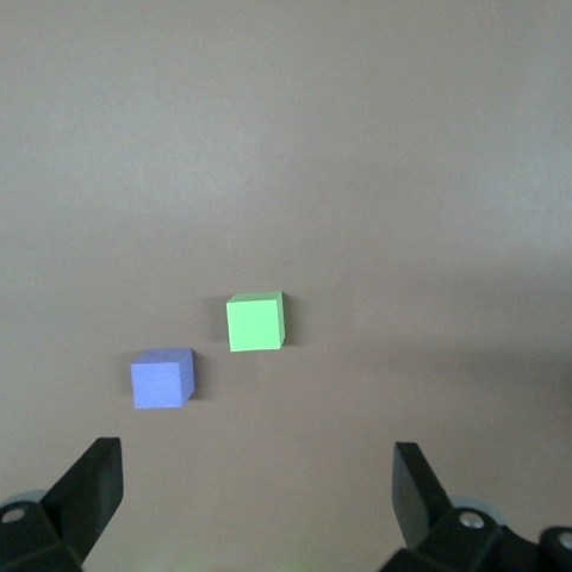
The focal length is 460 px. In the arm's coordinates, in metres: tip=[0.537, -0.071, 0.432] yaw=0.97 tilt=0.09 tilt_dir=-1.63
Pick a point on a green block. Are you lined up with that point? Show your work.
Green block: pixel (255, 315)
Spot straight below the gripper: (305, 293)
Gap right in the picture ≈ -0.056 m
Gap up in the picture ≈ -0.017 m
Picture right, in the arm's axes = (cos(yaw), sin(yaw)) = (cos(0.97), sin(0.97)) = (0.565, 0.825)
Picture up, in the arm's axes = (-sin(yaw), cos(yaw)) = (-0.825, 0.565)
Move = gap right · picture right + gap up · picture up = -0.056 · (0.565, 0.825) + (-0.017) · (-0.825, 0.565) = (-0.018, -0.056) m
Goal = tip + move = (0.537, -0.071) + (-0.018, -0.056) = (0.519, -0.127) m
Length of the move = √((-0.018)² + (-0.056)²) = 0.059 m
Lined up (within 0.02 m)? 0.059 ≥ 0.02, so no
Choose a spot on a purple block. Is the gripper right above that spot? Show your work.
Purple block: pixel (162, 372)
Spot straight below the gripper: (305, 293)
Gap right in the picture ≈ -0.175 m
Gap up in the picture ≈ -0.088 m
Picture right, in the arm's axes = (cos(yaw), sin(yaw)) = (cos(0.97), sin(0.97)) = (0.565, 0.825)
Picture up, in the arm's axes = (-sin(yaw), cos(yaw)) = (-0.825, 0.565)
Move = gap right · picture right + gap up · picture up = -0.175 · (0.565, 0.825) + (-0.088) · (-0.825, 0.565) = (-0.026, -0.194) m
Goal = tip + move = (0.537, -0.071) + (-0.026, -0.194) = (0.511, -0.265) m
Length of the move = √((-0.026)² + (-0.194)²) = 0.196 m
Lined up (within 0.02 m)? 0.196 ≥ 0.02, so no
